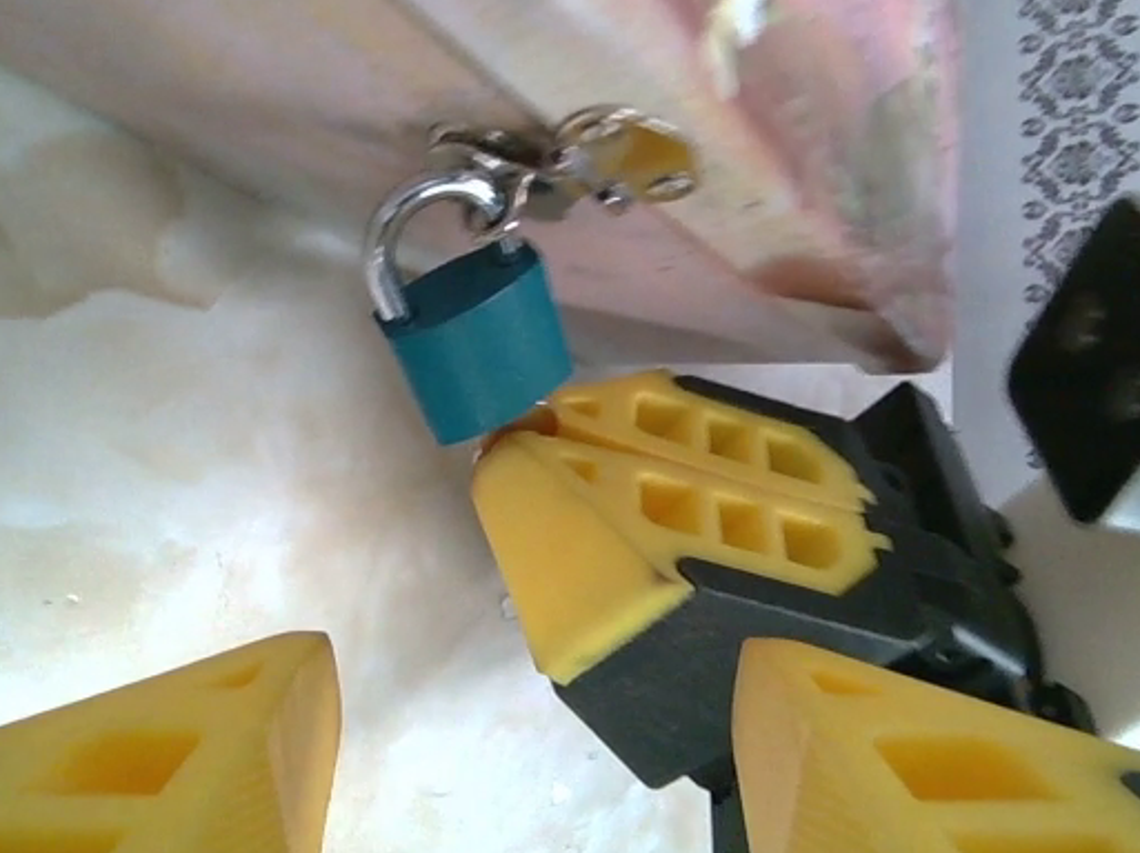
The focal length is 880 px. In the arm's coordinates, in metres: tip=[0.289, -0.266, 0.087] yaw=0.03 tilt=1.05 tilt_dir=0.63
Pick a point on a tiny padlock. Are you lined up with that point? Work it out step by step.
Tiny padlock: at (472, 332)
Going straight down, the gripper lands at: (154, 598)
Gap right in the picture ≈ 0.013 m
Gap up in the picture ≈ 0.041 m
Picture right, in the arm's axes = (cos(yaw), sin(yaw)) = (cos(0.03), sin(0.03)) = (1.000, 0.030)
Picture up, in the arm's axes = (-sin(yaw), cos(yaw)) = (-0.030, 1.000)
Move = gap right × picture right + gap up × picture up = 0.013 × (1.000, 0.030) + 0.041 × (-0.030, 1.000) = (0.012, 0.041) m
Target = tip + move = (0.289, -0.266) + (0.012, 0.041) = (0.301, -0.225) m
Distance to move = √(0.012² + 0.041²) = 0.043 m
Lined up (within 0.02 m)? 0.043 ≥ 0.02, so no
